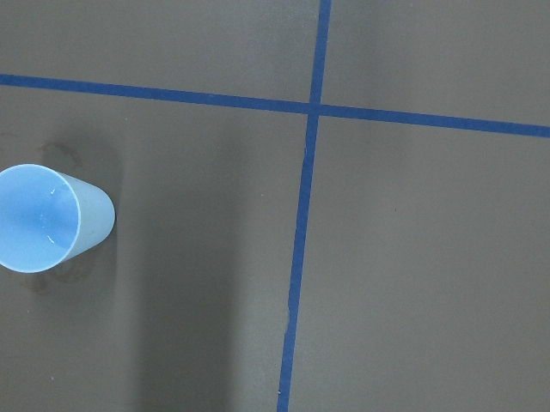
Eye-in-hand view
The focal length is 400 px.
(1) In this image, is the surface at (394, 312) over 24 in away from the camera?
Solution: Nope
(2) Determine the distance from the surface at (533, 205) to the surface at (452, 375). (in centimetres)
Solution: About 17.0 cm
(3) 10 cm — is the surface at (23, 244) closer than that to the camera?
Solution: Nope
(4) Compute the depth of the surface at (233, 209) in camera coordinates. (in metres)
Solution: About 0.361 m
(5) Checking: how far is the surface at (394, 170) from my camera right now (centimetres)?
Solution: About 35.9 cm
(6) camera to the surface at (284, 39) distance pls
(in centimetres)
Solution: About 35.9 cm
